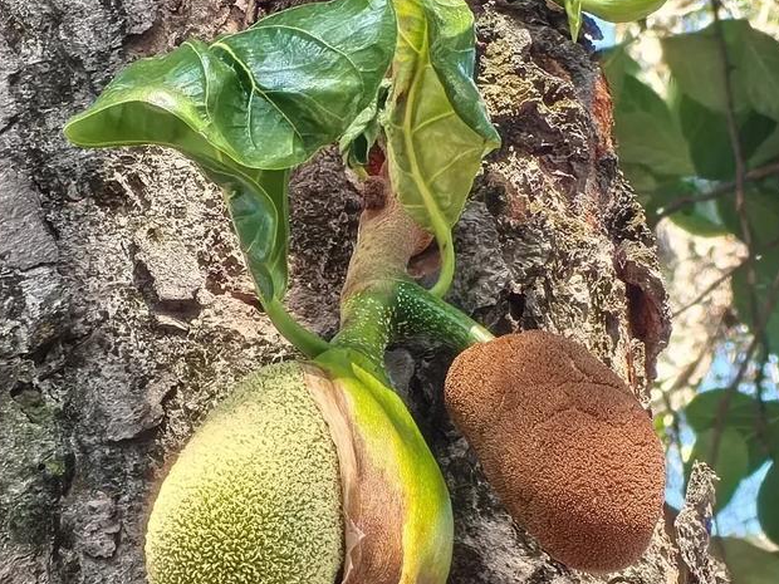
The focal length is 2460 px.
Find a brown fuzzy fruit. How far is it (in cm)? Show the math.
Pixel: (562, 445)
Edge pixels: (485, 343), (642, 553)
Apparent size = √((642 - 485)² + (553 - 343)²) = 262 px
Physical size ≈ 5.7 cm
Depth = focal length · physical size / apparent size = 2460 · 5.7 / 262 = 53.5 cm
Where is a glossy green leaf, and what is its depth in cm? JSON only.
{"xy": [429, 83], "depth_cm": 57.7}
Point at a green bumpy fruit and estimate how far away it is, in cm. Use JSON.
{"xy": [250, 516], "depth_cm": 50.0}
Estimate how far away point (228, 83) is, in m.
0.51
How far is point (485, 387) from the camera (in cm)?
54.2
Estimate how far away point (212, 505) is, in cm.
50.2
